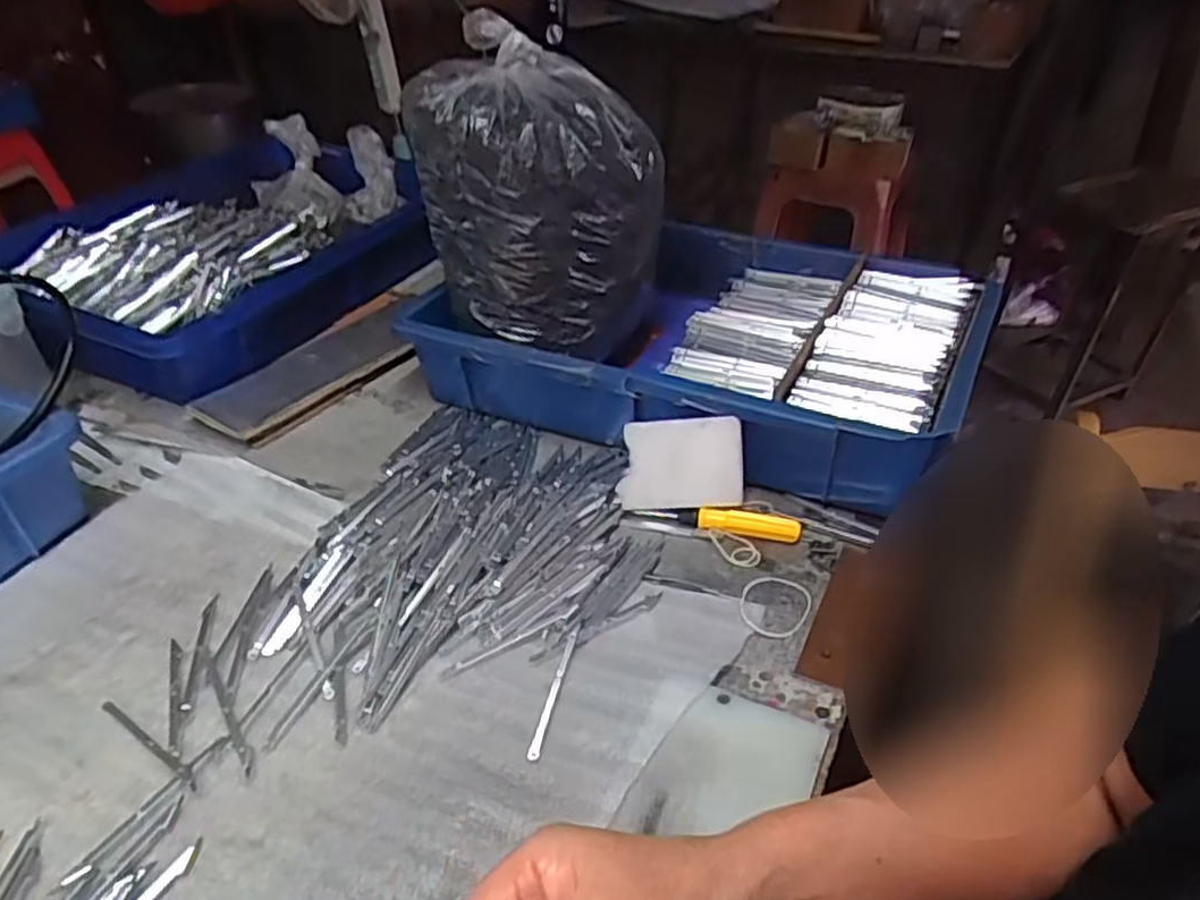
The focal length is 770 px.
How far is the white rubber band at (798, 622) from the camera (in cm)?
49.0
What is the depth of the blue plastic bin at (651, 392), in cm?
65.2
